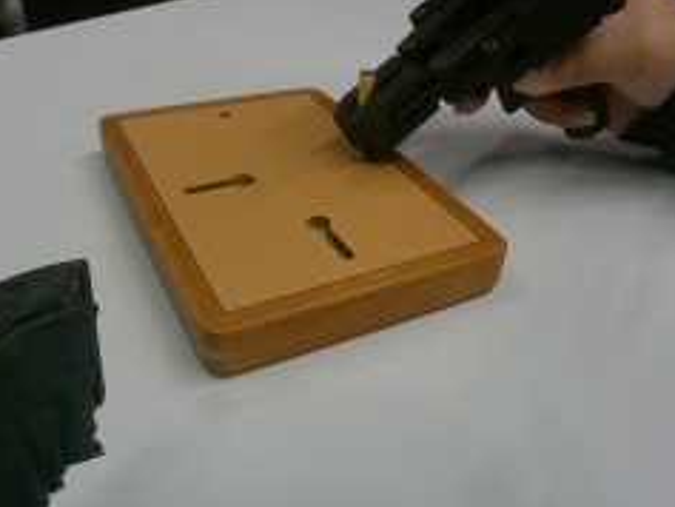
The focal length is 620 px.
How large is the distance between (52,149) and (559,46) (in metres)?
0.247

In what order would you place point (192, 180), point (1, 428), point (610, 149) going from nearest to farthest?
point (1, 428) < point (192, 180) < point (610, 149)

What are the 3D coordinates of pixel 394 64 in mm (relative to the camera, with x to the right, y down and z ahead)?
(25, -83, 272)

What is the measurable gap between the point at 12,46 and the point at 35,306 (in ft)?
1.457

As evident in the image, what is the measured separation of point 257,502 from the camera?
16.2 centimetres

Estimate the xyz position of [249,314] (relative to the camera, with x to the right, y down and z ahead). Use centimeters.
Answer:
(-2.8, 1.9, 19.4)

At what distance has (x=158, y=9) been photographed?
0.542 m

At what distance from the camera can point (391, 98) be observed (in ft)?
0.856

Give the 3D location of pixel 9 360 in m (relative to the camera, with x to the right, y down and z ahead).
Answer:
(-0.036, 0.012, 0.068)

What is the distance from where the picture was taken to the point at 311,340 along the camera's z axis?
0.678ft

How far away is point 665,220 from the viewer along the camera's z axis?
11.63 inches

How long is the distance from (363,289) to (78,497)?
0.104 meters

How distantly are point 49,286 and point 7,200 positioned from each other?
22.9 cm

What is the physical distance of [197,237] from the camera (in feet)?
0.737

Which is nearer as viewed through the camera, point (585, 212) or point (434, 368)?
point (434, 368)

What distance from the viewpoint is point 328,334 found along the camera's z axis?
20.9 cm

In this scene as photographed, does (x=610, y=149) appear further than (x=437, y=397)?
Yes

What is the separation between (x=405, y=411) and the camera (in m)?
0.191

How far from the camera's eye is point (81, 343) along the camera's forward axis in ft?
0.266

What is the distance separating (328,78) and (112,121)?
0.573 ft

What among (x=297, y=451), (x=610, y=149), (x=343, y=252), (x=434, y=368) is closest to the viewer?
(x=297, y=451)

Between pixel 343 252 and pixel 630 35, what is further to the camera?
pixel 630 35

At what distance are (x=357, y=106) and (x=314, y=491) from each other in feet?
0.550
